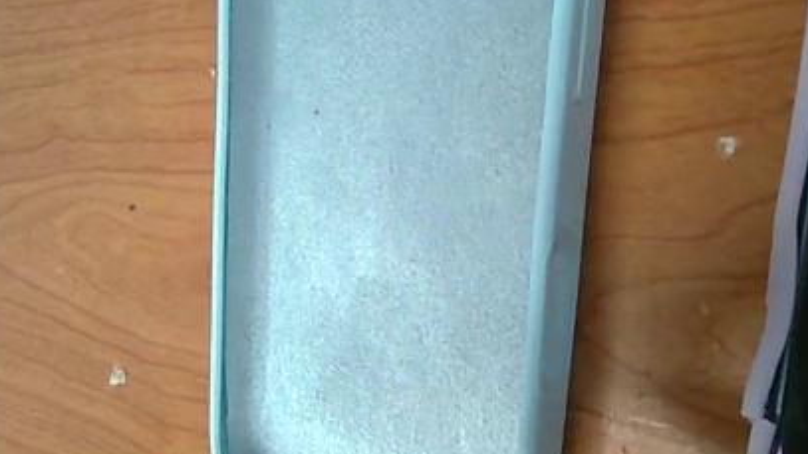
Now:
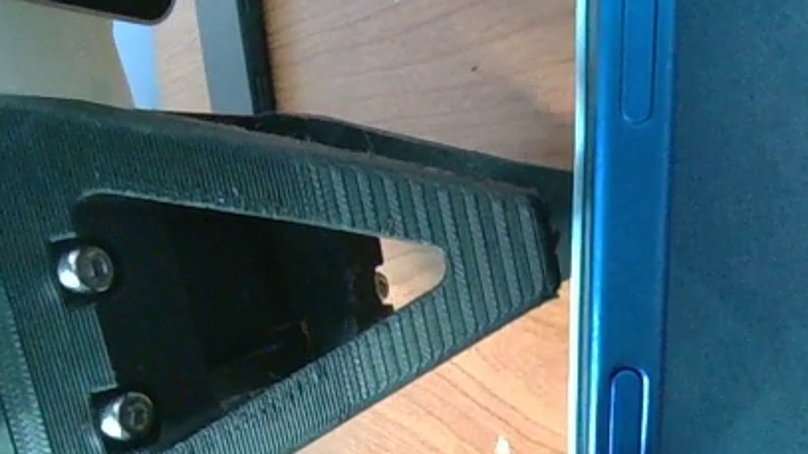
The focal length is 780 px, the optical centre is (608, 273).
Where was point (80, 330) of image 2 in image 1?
out of view
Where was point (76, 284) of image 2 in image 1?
out of view
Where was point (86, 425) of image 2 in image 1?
out of view
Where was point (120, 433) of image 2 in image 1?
out of view
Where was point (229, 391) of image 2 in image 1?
out of view
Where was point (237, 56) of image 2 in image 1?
out of view
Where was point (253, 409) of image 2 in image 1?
out of view
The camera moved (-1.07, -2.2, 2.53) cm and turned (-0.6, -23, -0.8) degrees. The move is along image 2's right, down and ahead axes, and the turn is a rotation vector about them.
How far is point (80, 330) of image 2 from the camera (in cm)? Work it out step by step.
Same point in image 1: out of view, so can't triangulate
Depth ≈ 10.2 cm
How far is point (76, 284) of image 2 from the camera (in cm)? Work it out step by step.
Same point in image 1: out of view, so can't triangulate
Depth ≈ 10.1 cm
